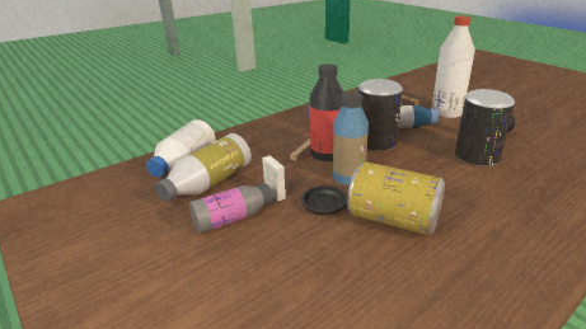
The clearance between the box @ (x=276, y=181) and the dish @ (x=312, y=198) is 2.5 cm.
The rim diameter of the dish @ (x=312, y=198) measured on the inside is 5.6 cm.
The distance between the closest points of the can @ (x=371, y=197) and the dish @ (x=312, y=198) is 1.2 cm.
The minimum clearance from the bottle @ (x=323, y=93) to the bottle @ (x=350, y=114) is 2.9 cm.
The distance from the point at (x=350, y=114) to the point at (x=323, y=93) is 8.1 cm.
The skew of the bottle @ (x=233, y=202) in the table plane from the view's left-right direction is 29°.
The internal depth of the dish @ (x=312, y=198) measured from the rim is 0.8 cm.
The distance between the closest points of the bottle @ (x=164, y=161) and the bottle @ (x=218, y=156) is 1.7 cm.
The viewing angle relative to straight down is 60°.
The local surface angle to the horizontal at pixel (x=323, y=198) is 2°.
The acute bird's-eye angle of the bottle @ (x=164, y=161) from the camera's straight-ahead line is 24°.
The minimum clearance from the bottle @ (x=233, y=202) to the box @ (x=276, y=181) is 1.4 cm.
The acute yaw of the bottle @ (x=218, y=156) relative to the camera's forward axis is 38°.
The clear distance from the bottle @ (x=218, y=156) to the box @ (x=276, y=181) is 5.4 cm.
